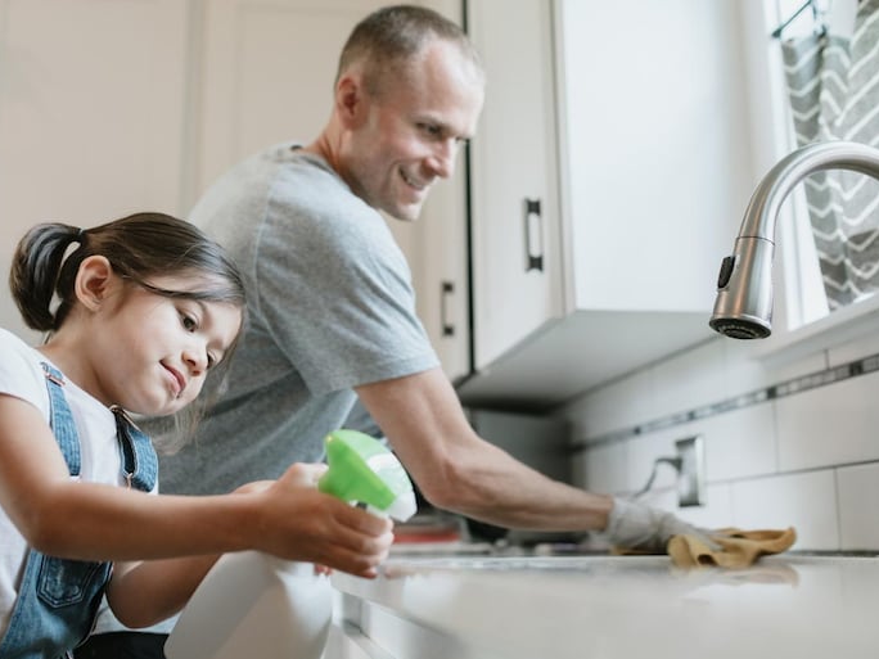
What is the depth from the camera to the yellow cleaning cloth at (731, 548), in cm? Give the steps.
Opposite edges: (667, 547), (794, 544)
True size across the view ~ 13.0 cm
Apparent size = sqrt((794 - 667)**2 + (547 - 544)**2) = 127 px
Focal length ~ 1100 px
Depth = focal length * true size / apparent size = 1100 * 13.0 / 127 = 112.6 cm
